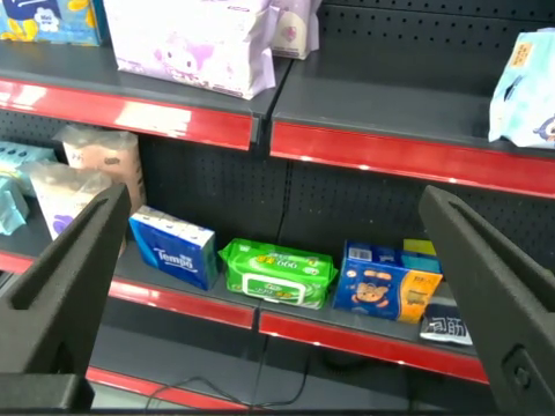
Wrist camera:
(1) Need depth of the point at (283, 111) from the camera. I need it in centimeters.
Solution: 44.2 cm
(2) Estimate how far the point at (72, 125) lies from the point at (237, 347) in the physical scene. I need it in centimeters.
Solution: 63.7 cm
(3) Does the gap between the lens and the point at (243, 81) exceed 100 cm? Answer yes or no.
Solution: no
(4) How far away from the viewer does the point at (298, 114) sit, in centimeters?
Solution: 43.6 cm
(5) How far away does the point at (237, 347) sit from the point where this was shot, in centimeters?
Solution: 95.0 cm
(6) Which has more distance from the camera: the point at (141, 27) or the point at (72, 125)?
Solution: the point at (72, 125)
